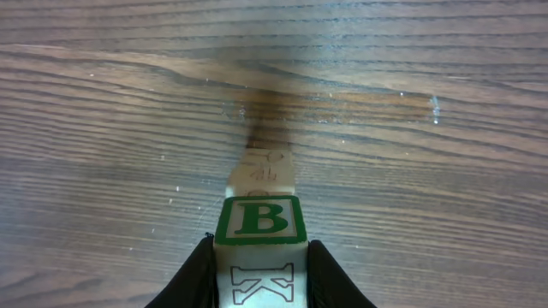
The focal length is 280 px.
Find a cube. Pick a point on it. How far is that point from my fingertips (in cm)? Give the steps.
Where the fingertips would meet: at (270, 254), depth ≈ 9.5 cm
Cube: at (261, 242), depth ≈ 8.4 cm
Forward = object depth - fingertip depth = 8.4 - 9.5 = -1.1 cm
Right of the fingertips ≈ -0.3 cm
Down from the fingertips ≈ -0.8 cm
Straight-line distance = √(forward² + right² + down²) = √((-1.1)² + (-0.3)² + (-0.8)²) = 1.4 cm
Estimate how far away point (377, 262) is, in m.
0.197
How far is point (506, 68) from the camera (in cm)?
15.8
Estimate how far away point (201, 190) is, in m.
0.186
